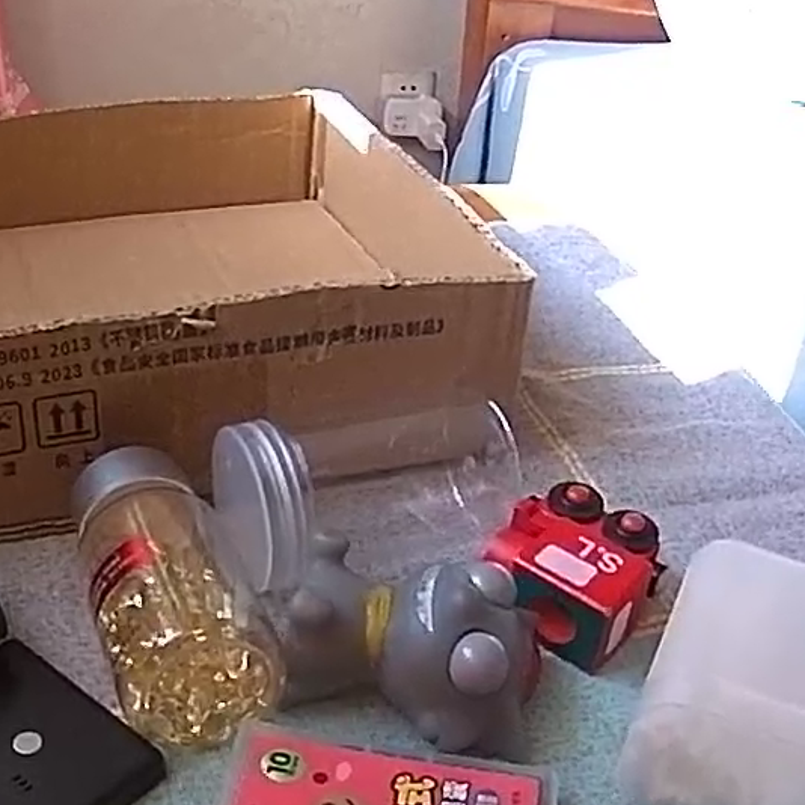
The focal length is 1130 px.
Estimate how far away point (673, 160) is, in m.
1.050
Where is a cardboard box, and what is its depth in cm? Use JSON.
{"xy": [12, 297], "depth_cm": 49.0}
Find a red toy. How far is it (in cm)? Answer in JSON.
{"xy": [582, 563], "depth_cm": 33.1}
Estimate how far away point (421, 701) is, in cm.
29.8
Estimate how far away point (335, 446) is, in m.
0.362
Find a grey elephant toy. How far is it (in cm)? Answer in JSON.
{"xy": [448, 644], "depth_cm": 29.4}
